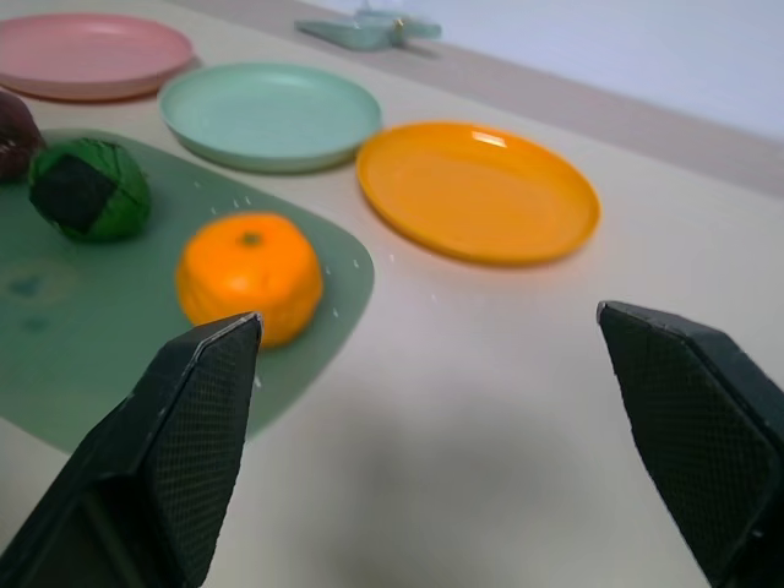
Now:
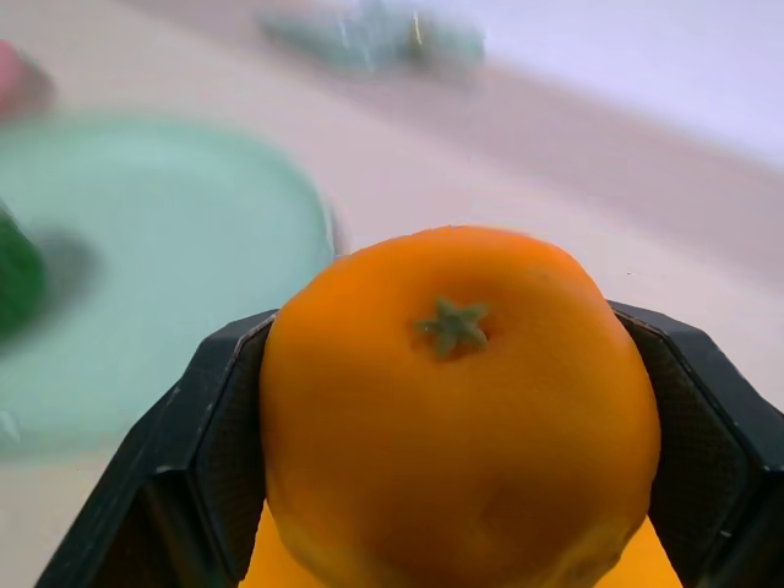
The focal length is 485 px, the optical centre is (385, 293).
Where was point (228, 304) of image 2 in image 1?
[329, 135]
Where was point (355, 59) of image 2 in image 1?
[361, 40]
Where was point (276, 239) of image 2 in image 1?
[344, 114]
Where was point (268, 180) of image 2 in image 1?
[334, 91]
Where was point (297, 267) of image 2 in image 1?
[358, 123]
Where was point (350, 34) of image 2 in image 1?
[357, 26]
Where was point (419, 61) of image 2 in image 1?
[400, 43]
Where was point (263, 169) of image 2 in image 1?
[331, 86]
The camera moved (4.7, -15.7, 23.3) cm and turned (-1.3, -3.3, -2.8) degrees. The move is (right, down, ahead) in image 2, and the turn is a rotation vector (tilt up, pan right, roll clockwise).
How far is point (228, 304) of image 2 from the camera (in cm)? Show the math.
Match in image 1: (329, 135)
Lens distortion: small
With the camera's turn undone = (329, 135) rotated by (1.3, 3.3, 2.8) degrees = (365, 122)
Shift in y = 122 - 304 = -182 px
Pixels from centre = 122 - 293 = -171 px
Depth = (focal length · move down - pixels from centre · move ahead) / shift = (485 · (-15.7) - (-171) · 23.3) / (-182) = (-7614.5 - (-3984.3)) / (-182) = -3630.2 / (-182) = 19.9 cm
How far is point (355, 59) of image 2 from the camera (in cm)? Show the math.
Match in image 1: (361, 40)
Lens distortion: small
With the camera's turn undone = (361, 40) rotated by (1.3, 3.3, 2.8) degrees = (402, 26)
Shift in x = 402 - 355 = 47 px
Pixels from centre = 402 - 385 = 17 px
Depth = (focal length · move right - pixels from centre · move ahead) / shift = (485 · 4.7 - 17 · 23.3) / 47 = (2279.5 - 396.1) / 47 = 1883.4 / 47 = 40.1 cm
